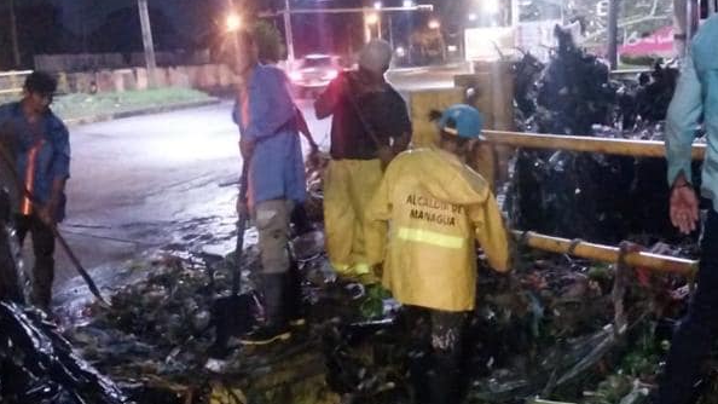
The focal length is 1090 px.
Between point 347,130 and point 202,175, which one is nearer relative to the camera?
point 347,130

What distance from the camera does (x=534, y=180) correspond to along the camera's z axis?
7662 mm

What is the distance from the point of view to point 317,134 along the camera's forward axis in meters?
20.1

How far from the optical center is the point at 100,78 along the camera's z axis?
115 feet

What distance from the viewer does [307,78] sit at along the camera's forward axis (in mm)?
29656

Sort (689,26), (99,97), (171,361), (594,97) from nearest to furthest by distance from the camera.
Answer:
(171,361), (594,97), (689,26), (99,97)

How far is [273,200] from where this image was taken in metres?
6.29

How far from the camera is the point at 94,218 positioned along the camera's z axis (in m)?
12.5

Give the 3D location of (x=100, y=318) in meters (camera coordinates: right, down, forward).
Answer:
(-1.63, 0.75, 7.13)

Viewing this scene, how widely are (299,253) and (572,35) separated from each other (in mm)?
3929

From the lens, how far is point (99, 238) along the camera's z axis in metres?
11.1

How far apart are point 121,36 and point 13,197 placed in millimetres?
61374

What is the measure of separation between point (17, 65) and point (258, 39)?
43123 mm

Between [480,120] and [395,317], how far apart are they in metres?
1.15

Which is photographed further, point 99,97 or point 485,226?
point 99,97

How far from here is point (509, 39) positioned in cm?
3175

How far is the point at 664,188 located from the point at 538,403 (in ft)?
11.9

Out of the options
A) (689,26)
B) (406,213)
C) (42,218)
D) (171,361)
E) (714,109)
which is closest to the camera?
(714,109)

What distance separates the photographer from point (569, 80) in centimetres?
974

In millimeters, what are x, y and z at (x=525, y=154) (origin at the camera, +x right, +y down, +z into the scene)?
(1177, -339, 7646)

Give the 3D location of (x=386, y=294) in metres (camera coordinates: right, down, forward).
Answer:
(0.16, 0.55, 6.43)

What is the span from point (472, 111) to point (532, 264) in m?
1.80

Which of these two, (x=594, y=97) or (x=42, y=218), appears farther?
(x=594, y=97)
